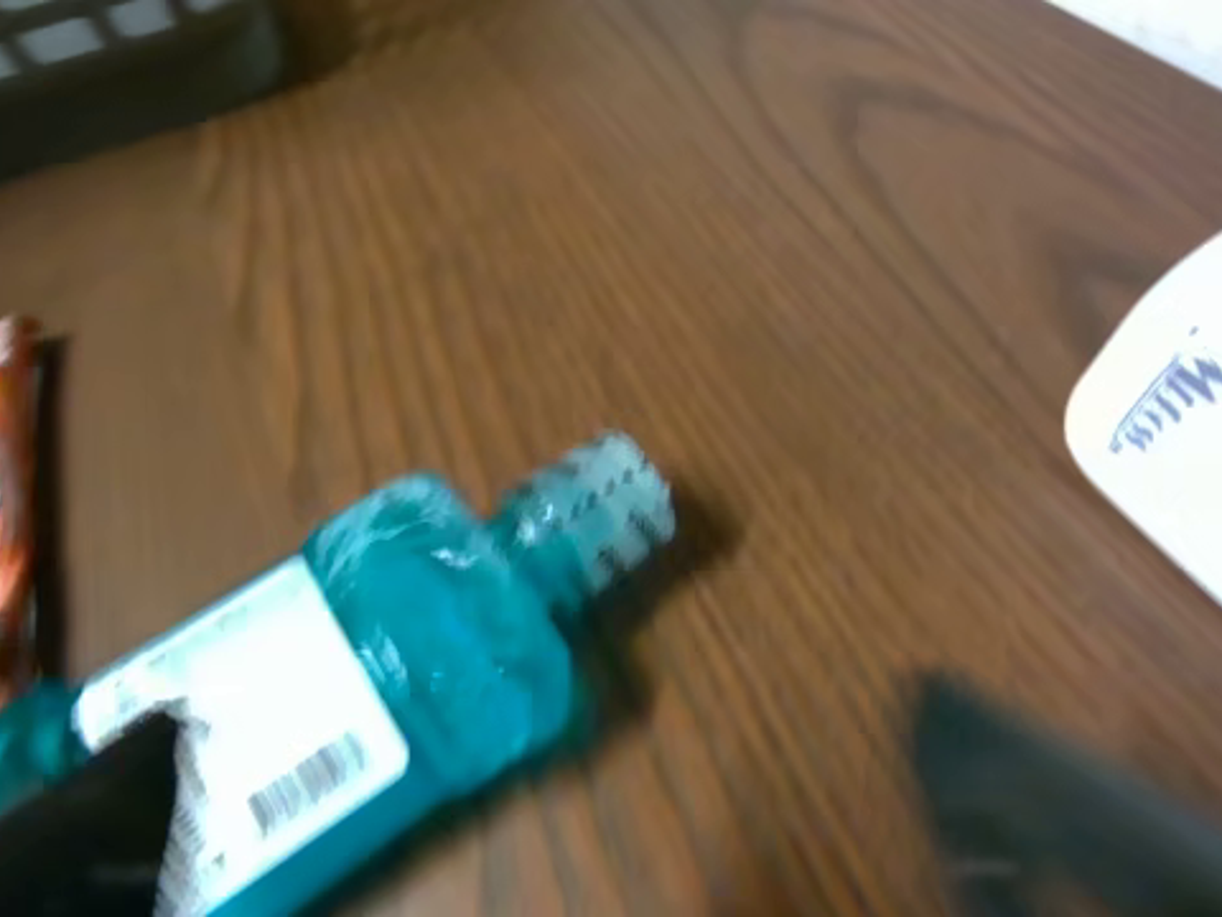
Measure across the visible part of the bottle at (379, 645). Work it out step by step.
Physical span ≈ 6.5 cm
Edge pixels: (311, 537), (471, 791)
Span in pixels = √((471 − 311)² + (791 − 537)²) = 300 px
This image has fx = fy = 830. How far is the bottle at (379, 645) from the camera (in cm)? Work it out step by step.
Distance from the camera = focal length × physical span ÷ span in pixels = 830 × 6.5 ÷ 300 = 18.0 cm
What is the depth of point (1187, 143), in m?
0.279
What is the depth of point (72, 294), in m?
0.317
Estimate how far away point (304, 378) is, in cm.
27.3
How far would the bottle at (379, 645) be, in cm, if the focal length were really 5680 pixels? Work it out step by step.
Distance from the camera = focal length × physical span ÷ span in pixels = 5680 × 6.5 ÷ 300 = 123.1 cm
